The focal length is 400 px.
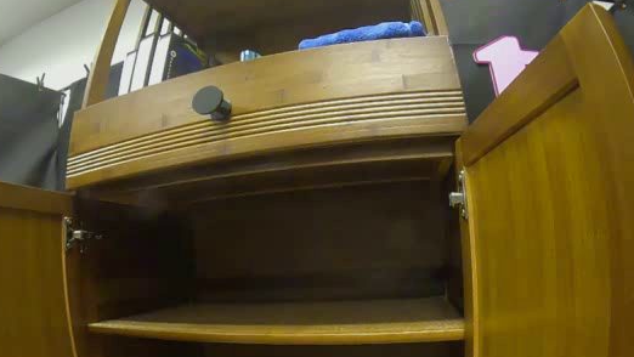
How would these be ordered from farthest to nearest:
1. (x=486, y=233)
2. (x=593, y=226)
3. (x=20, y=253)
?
1. (x=20, y=253)
2. (x=486, y=233)
3. (x=593, y=226)

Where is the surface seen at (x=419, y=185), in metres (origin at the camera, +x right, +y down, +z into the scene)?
(0.246, 0.013, 0.920)

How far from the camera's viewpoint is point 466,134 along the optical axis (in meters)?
0.39

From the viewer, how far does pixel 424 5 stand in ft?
1.92

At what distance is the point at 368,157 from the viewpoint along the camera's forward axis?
46.9 cm

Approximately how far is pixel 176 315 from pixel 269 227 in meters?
0.37

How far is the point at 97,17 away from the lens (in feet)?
5.57

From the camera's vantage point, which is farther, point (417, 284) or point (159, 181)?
point (417, 284)

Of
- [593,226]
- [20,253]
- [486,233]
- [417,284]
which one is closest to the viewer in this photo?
[593,226]

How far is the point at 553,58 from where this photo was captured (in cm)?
17.9

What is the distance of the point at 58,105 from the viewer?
4.398 ft

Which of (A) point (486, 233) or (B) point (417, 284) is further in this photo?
(B) point (417, 284)

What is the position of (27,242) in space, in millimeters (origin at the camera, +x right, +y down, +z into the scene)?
(-429, 78, 456)

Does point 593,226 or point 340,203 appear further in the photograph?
point 340,203

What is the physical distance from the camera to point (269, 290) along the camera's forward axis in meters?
0.92

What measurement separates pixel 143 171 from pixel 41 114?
1266 mm

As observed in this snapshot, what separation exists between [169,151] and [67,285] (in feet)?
0.98

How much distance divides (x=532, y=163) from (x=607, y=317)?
13.0 centimetres

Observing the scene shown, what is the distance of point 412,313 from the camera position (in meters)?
0.53

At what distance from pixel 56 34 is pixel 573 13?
246.4 centimetres

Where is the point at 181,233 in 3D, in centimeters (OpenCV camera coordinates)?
(-33.3, 14.3, 91.0)

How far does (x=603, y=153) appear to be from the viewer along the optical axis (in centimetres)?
14.5

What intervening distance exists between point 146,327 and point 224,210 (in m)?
0.49
